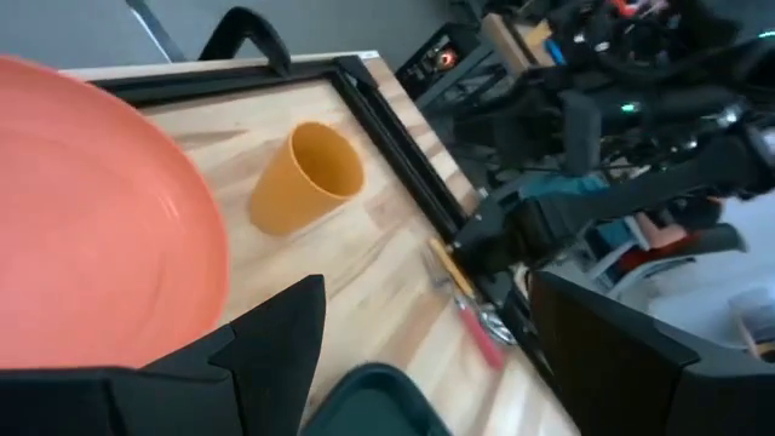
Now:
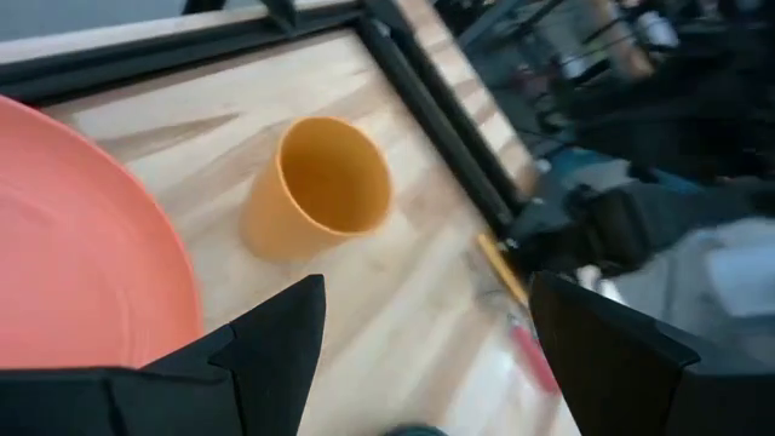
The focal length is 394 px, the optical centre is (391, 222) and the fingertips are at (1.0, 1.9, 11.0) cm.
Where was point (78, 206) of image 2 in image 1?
[145, 177]
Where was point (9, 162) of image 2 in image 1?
[105, 141]
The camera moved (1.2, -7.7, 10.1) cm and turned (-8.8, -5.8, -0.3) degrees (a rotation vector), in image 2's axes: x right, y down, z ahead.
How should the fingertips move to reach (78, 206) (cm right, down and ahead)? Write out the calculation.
In image 1: (145, 177)
Lens distortion: small
Without the rotation = (145, 177) rotated by (8.8, 5.8, 0.3) degrees = (192, 117)
Parallax in x = 192 - 78 = 114 px
Pixels from centre = 192 - 391 = -199 px
Depth = (focal length * move right - pixels from centre * move ahead) / parallax = (394 * 1.2 - (-199) * 10.1) / 114 = (472.8 - (-2009.9)) / 114 = 2482.7 / 114 = 21.8 cm
Right of the camera: about -17.6 cm
Down from the camera: about -0.9 cm
Offset = (right, down, depth) - fingertips = (-17.6, -0.9, 21.8) - (1.0, 1.9, 11.0) = (-18.6, -2.8, 10.8) cm
If I closed now, would that point be between the fingertips? no
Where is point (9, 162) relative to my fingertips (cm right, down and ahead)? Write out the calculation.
In image 1: (105, 141)
Lens distortion: small
Without the rotation = (105, 141) rotated by (8.8, 5.8, 0.3) degrees = (152, 82)
Parallax in x = 152 - 9 = 143 px
Pixels from centre = 152 - 391 = -239 px
Depth = (focal length * move right - pixels from centre * move ahead) / parallax = (394 * 1.2 - (-239) * 10.1) / 143 = (472.8 - (-2413.9)) / 143 = 2886.7 / 143 = 20.2 cm
Right of the camera: about -19.9 cm
Down from the camera: about -3.1 cm
Offset = (right, down, depth) - fingertips = (-19.9, -3.1, 20.2) - (1.0, 1.9, 11.0) = (-20.9, -5.0, 9.2) cm
If I closed now, would that point be between the fingertips? no
